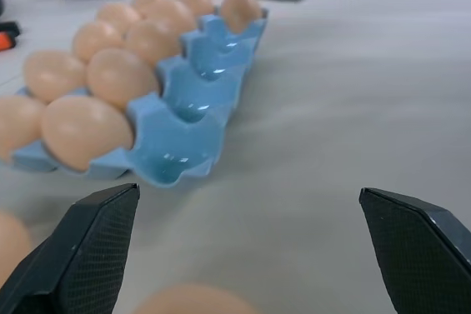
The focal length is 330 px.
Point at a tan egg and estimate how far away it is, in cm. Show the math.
Location: (54, 72)
Edges: (26, 84), (79, 60)
Size in the image = √((79 - 26)² + (84 - 60)²) = 58 px
Actual size ≈ 3.6 cm
Distance from the camera = focal length × actual size / size in the image = 330 × 3.6 / 58 = 20.5 cm
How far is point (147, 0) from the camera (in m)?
0.30
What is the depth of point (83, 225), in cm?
6.8
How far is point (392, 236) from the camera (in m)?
0.08
